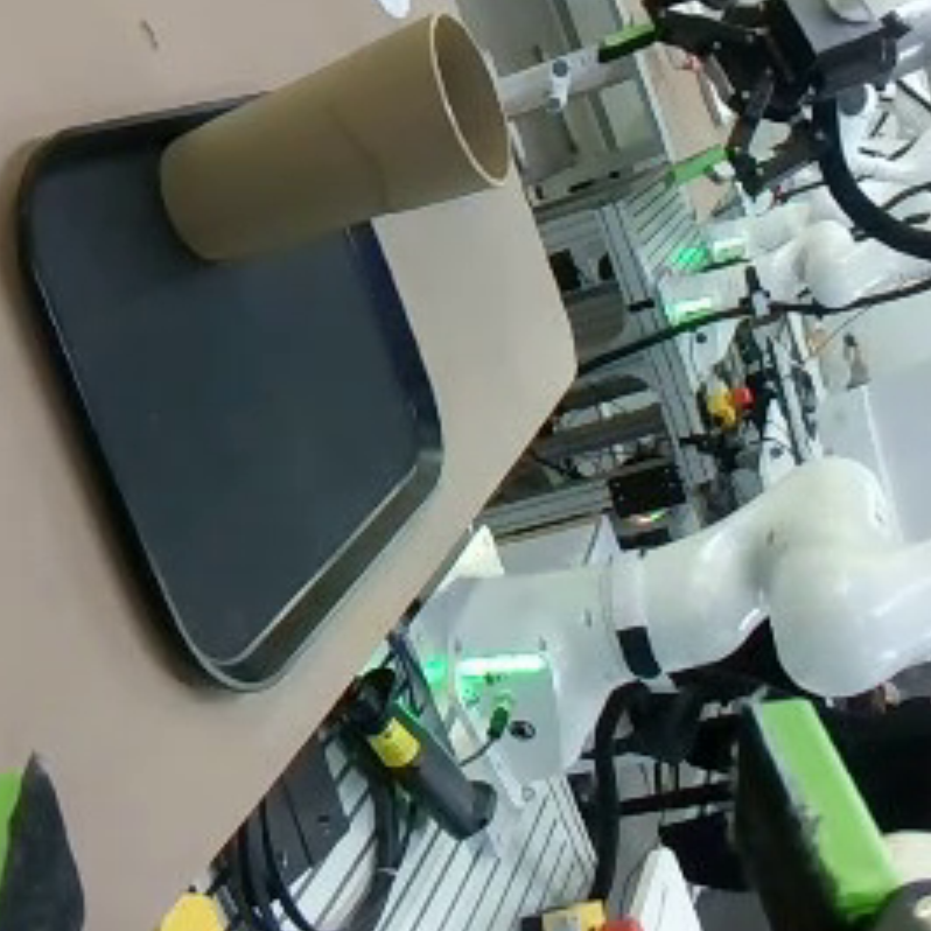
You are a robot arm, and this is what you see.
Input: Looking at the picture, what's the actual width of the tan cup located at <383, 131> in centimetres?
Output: 7.1 cm
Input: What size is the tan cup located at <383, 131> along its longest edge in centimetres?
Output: 16.9 cm
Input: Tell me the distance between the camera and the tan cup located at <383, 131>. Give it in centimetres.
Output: 55.2 cm
